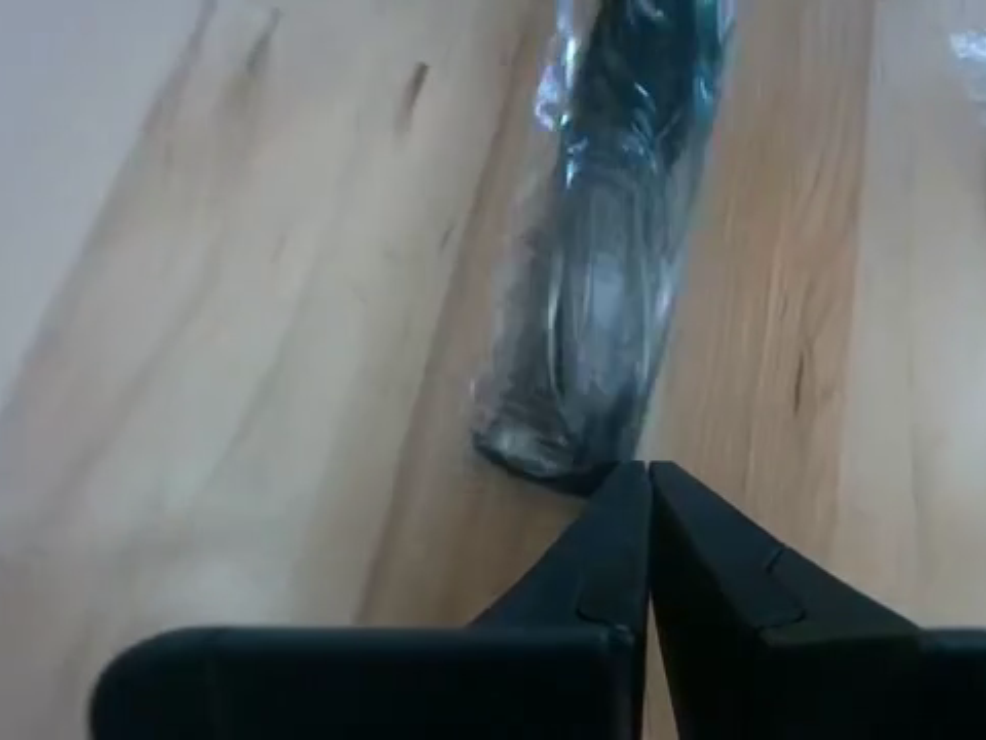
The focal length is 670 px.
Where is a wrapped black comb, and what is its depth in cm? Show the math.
Position in the image: (611, 247)
Endpoints: (516, 217), (685, 253)
Size in pixels = √((685 - 516)² + (253 - 217)²) = 173 px
Physical size ≈ 3.0 cm
Distance from the camera = focal length · physical size / size in pixels = 670 · 3.0 / 173 = 11.6 cm
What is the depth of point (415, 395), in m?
0.101
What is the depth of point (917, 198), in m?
0.139
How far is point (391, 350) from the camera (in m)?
0.102
